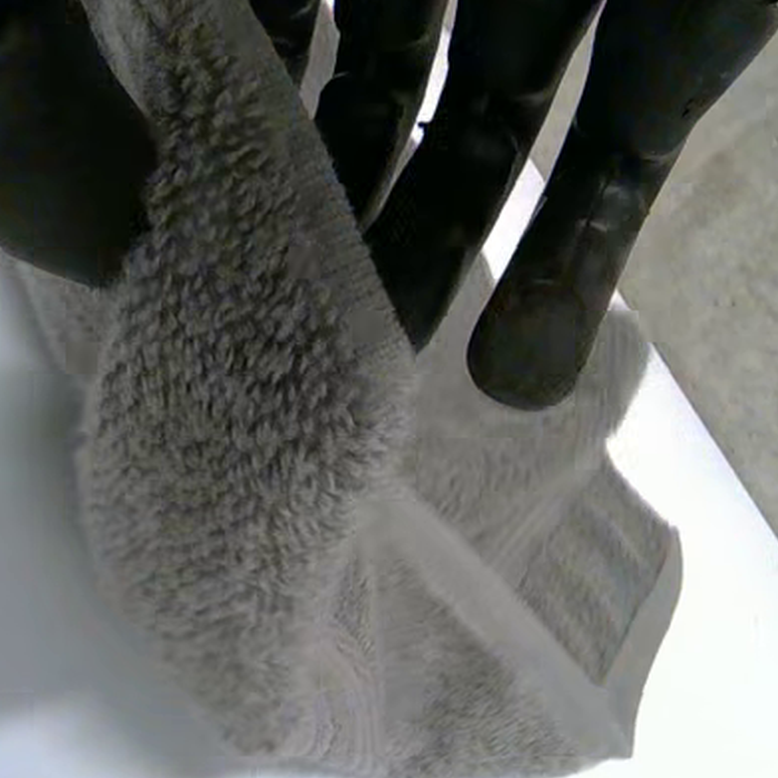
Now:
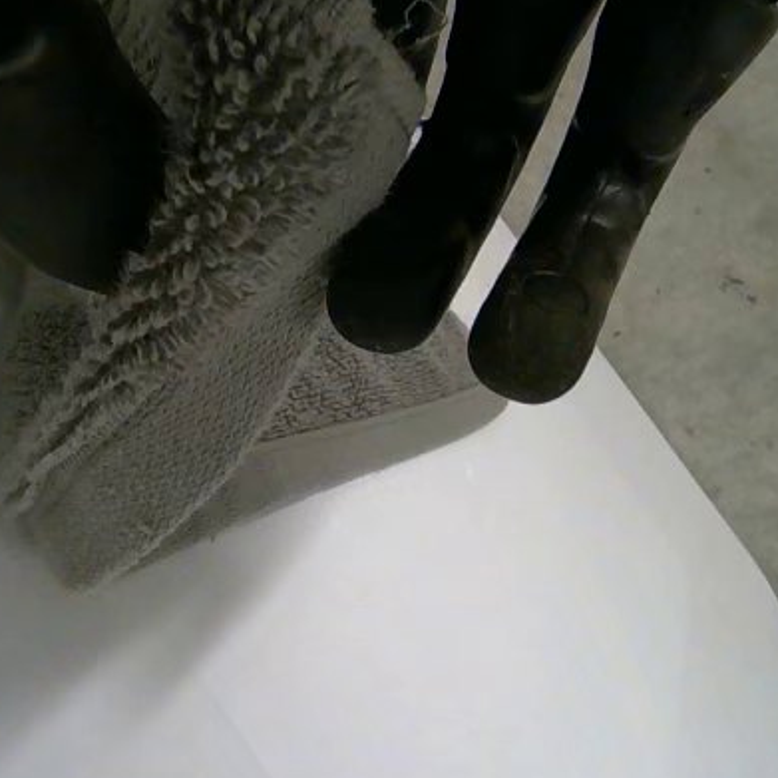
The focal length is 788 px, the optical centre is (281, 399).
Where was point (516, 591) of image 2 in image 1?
out of view
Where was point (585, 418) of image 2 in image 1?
out of view
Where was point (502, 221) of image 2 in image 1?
[765, 524]
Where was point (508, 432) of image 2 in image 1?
out of view
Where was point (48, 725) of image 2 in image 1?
out of view
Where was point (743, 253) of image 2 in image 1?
out of view
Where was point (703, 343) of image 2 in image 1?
out of view
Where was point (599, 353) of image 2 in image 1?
out of view
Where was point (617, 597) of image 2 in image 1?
out of view
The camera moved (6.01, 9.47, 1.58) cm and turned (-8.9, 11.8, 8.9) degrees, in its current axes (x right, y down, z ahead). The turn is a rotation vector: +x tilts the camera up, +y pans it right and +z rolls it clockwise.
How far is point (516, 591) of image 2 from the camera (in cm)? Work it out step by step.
In image 1: out of view, so can't triangulate
Depth ~ 30.8 cm
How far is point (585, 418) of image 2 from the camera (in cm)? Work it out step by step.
In image 1: out of view, so can't triangulate
Depth ~ 50.5 cm
